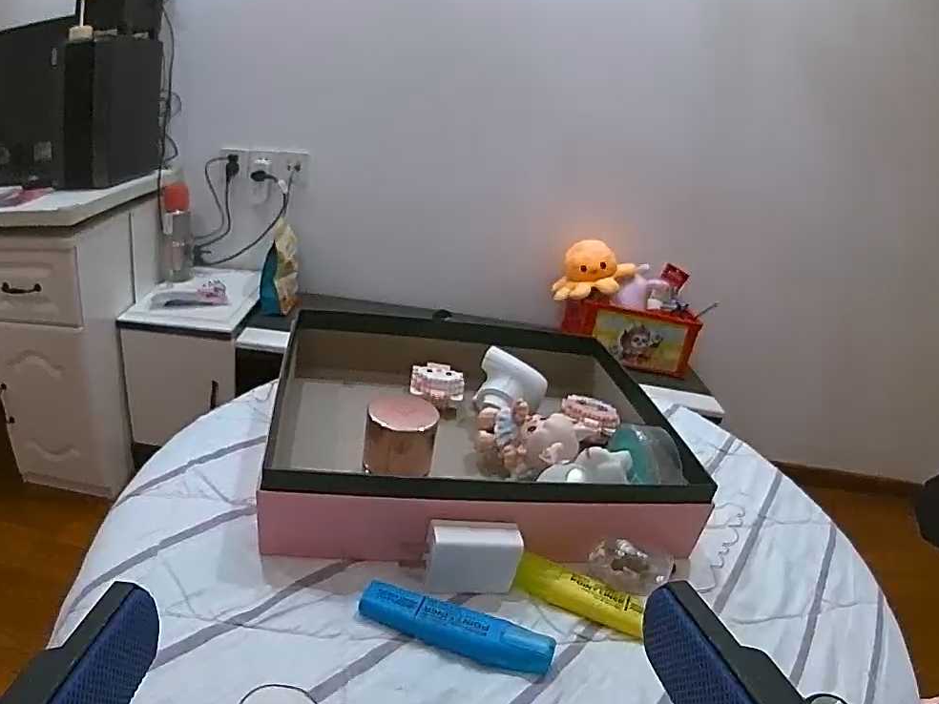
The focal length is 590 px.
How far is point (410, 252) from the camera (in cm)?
151.4
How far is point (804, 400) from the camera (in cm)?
161.4
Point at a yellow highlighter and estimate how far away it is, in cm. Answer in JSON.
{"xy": [586, 593], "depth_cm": 30.5}
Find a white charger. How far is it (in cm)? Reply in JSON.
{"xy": [471, 555], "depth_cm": 30.2}
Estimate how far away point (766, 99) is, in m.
1.195
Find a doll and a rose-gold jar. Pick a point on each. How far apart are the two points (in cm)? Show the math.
Doll: pixel (519, 439), depth ≈ 39.2 cm
Rose-gold jar: pixel (400, 436), depth ≈ 35.3 cm
Difference across the image ≈ 8.1 cm
Depth difference = 39.2 − 35.3 = 3.9 cm
Total distance = √(difference across the image² + depth difference²) = √(8.1² + 3.9²) = 9.0 cm
